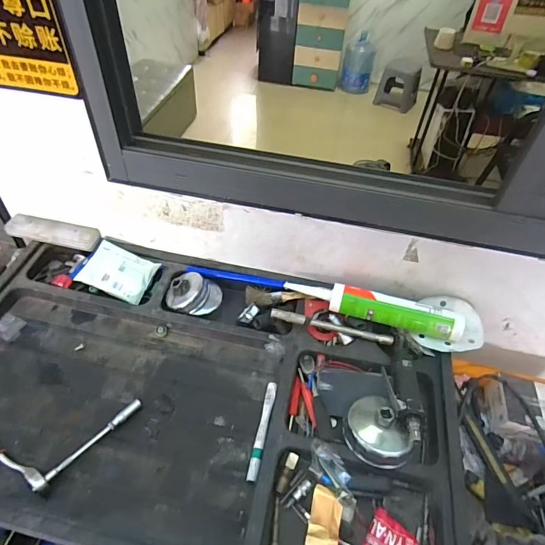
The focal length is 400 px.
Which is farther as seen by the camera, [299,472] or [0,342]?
[0,342]

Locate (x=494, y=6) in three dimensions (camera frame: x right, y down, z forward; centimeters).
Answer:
(113.8, -136.6, 205.5)

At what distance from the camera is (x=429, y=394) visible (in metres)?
0.62

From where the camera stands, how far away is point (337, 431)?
574 millimetres

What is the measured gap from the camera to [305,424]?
57.8 cm

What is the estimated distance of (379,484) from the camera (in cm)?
51.5

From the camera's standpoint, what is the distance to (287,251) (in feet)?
2.26

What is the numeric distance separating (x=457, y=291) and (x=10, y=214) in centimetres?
83.9

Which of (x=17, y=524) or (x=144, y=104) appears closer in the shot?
(x=17, y=524)

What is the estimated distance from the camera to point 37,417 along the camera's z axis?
0.58 m

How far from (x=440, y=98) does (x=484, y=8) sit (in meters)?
0.47

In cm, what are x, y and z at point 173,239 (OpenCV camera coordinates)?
(-17.9, -6.0, 72.8)

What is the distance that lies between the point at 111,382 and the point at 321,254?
0.39m

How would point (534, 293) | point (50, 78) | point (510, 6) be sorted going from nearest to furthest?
point (50, 78)
point (534, 293)
point (510, 6)

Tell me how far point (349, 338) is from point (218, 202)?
0.31 metres

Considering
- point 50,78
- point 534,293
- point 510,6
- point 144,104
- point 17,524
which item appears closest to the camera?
point 17,524

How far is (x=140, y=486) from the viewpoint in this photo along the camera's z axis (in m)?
0.52

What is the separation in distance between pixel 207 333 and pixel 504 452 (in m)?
0.53

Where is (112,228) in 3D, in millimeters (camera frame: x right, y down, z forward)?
(-301, -83, 751)

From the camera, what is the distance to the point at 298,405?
0.60 meters

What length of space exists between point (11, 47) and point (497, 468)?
0.92m

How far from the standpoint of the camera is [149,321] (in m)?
0.68

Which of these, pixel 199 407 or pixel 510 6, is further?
pixel 510 6
